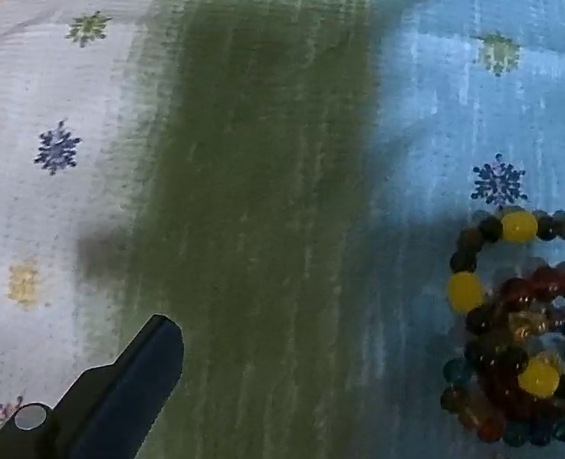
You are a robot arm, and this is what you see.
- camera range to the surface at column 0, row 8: 0.210 meters
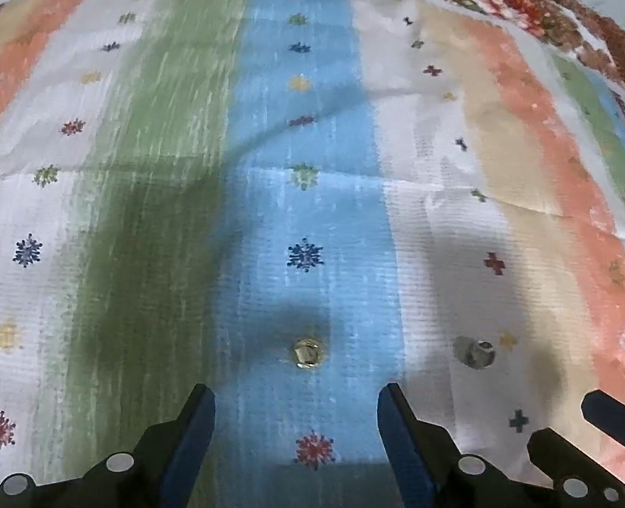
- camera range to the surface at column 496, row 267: 0.256 meters
